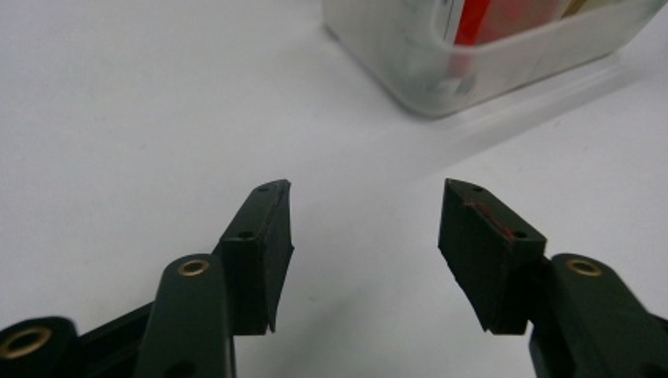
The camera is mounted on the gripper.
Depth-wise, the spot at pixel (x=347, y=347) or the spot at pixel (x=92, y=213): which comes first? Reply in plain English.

Looks like the spot at pixel (x=347, y=347).

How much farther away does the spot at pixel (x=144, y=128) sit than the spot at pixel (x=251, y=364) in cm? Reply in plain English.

Depth difference is 5.9cm.

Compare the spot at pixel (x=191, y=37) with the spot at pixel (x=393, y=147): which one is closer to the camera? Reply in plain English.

I'd say the spot at pixel (x=393, y=147).

